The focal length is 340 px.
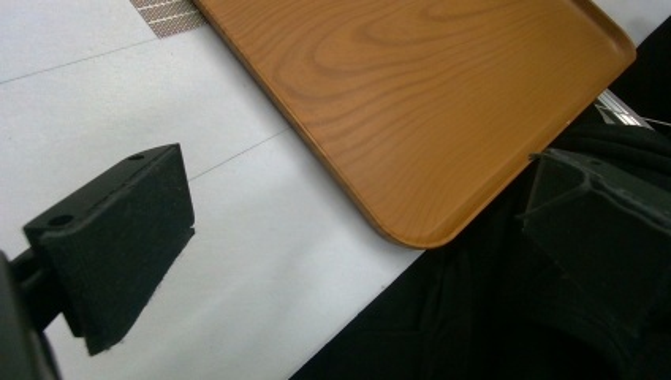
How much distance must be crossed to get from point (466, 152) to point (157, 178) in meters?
0.210

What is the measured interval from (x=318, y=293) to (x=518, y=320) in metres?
0.131

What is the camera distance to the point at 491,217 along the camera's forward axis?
26.1cm

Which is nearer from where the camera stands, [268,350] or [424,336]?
[268,350]

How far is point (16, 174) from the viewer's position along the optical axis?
154 mm

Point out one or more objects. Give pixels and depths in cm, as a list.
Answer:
- tray (442,95): 25.3 cm

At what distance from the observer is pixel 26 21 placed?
18.7 cm

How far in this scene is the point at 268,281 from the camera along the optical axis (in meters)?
0.168

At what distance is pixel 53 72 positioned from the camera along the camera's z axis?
0.180 m

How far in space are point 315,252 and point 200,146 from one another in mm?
85

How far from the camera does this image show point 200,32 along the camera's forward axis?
8.61 inches

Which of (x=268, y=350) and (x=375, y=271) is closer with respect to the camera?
(x=268, y=350)

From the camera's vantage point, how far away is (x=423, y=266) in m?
0.248

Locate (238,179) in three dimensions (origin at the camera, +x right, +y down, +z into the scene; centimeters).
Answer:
(-5.3, -0.6, 18.5)

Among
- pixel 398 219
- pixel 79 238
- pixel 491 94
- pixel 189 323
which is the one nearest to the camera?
pixel 79 238

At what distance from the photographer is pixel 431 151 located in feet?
0.749

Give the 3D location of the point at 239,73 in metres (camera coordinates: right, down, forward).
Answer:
(-0.060, -0.073, 0.215)

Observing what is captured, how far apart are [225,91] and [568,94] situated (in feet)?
0.950
